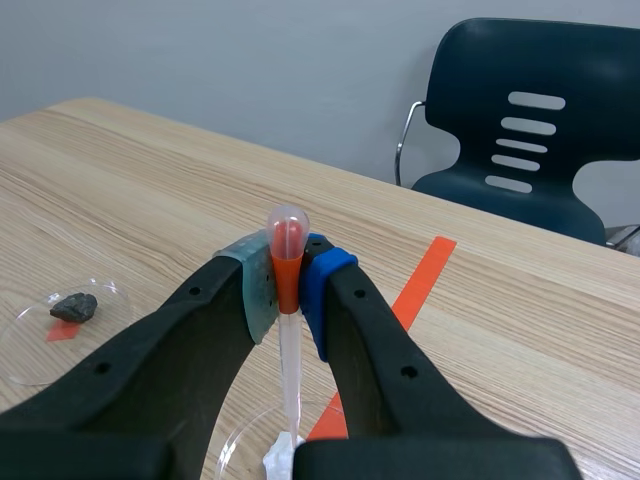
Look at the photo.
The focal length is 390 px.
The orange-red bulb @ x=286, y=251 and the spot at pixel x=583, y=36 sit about 88 centimeters from each other.
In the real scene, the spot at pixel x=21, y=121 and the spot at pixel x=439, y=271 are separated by 64 centimeters, point to point.
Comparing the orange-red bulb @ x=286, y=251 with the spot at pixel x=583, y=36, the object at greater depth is the spot at pixel x=583, y=36.
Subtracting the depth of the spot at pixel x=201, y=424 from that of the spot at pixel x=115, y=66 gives 81 centimeters.
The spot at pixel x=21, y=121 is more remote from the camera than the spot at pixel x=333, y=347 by 49 centimeters.
